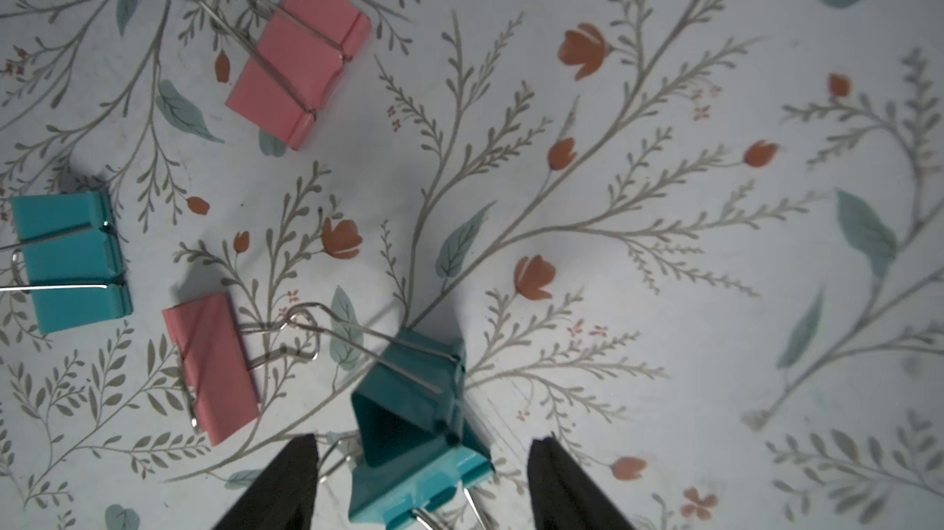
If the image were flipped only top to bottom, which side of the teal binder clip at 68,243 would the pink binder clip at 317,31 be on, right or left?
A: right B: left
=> A: right
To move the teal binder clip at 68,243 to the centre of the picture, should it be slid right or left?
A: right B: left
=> A: right
